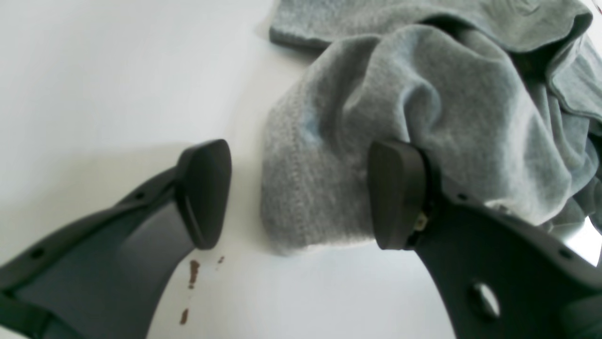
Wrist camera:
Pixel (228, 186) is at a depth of 110 mm.
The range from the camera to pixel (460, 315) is 70 mm.
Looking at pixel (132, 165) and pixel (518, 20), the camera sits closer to pixel (132, 165).
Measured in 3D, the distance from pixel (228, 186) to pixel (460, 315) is 93 mm.
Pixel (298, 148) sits 111 mm from the camera.
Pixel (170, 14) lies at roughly 122 mm from the camera.
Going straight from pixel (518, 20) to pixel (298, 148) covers 135 mm.
